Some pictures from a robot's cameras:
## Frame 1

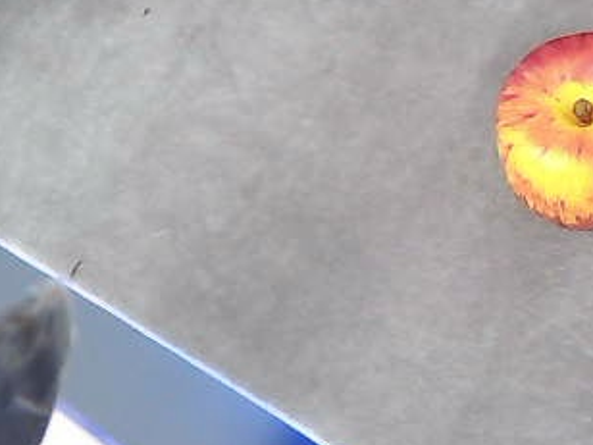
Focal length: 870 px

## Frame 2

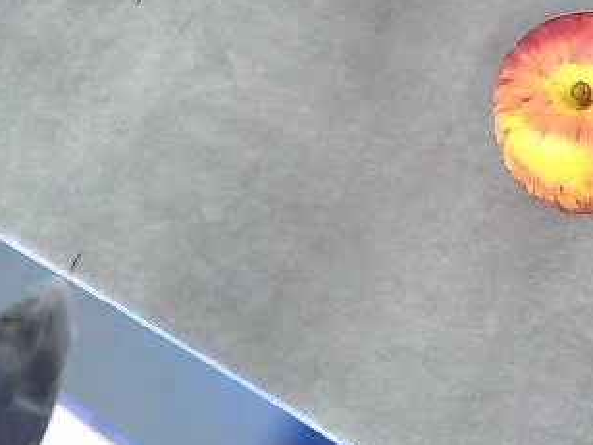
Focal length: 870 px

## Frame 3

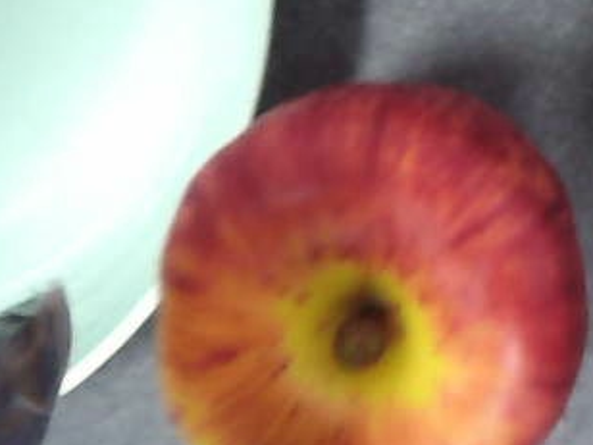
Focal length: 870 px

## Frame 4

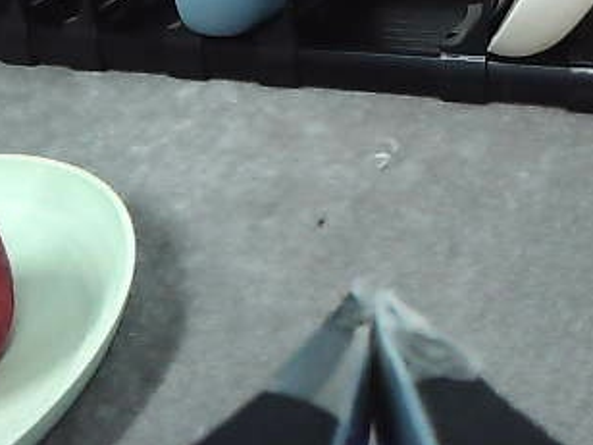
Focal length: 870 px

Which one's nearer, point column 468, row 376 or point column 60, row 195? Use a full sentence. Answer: Between point column 468, row 376 and point column 60, row 195, the one closer to the camera is point column 468, row 376.
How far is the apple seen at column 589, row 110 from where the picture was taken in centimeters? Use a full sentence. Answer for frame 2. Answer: The estimated depth of the apple seen at column 589, row 110 from the camera is 29.0 cm.
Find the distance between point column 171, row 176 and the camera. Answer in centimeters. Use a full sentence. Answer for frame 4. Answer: In camera coordinates, point column 171, row 176 has a depth of 39.7 cm.
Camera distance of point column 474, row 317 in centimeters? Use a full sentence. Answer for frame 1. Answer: The camera's distance to point column 474, row 317 comes out to 35.9 cm.
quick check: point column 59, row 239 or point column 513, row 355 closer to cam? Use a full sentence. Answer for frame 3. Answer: Between point column 513, row 355 and point column 59, row 239, the nearer to the camera turns out to be point column 513, row 355.
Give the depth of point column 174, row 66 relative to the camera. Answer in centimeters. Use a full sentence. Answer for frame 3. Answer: The distance between the lens and point column 174, row 66 is 19.8 cm.
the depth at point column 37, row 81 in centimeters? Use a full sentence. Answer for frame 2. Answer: The camera is separated from point column 37, row 81 by 52.1 cm.
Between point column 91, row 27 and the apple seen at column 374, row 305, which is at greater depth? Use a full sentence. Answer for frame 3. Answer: Between point column 91, row 27 and the apple seen at column 374, row 305, the greater distance from the camera belongs to point column 91, row 27.
